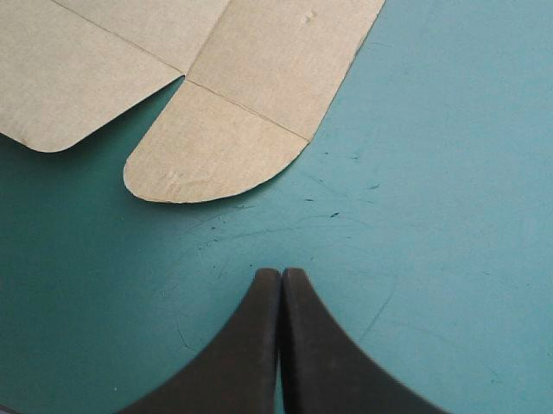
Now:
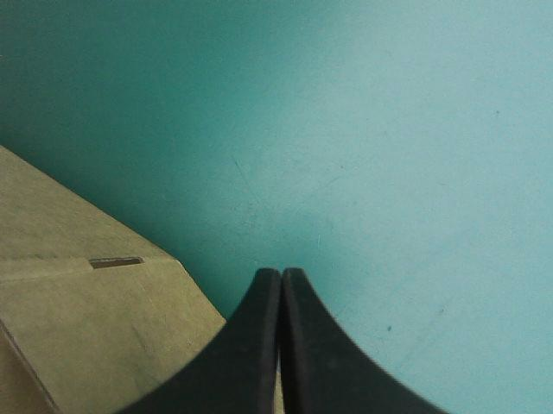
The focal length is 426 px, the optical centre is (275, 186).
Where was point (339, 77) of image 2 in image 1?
out of view
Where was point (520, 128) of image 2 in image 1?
out of view
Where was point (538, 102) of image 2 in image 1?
out of view
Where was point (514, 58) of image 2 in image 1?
out of view
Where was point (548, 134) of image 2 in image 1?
out of view
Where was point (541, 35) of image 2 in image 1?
out of view
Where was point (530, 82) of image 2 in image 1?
out of view
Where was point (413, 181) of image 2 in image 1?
out of view
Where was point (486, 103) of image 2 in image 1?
out of view
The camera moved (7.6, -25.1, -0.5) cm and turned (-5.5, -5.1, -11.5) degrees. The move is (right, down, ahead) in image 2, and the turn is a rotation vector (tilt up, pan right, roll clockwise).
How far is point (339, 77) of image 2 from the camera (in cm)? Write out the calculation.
Same point in image 1: out of view, so can't triangulate
Estimated depth ~ 32.2 cm
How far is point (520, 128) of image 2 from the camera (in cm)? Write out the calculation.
Same point in image 1: out of view, so can't triangulate
Estimated depth ~ 31.2 cm
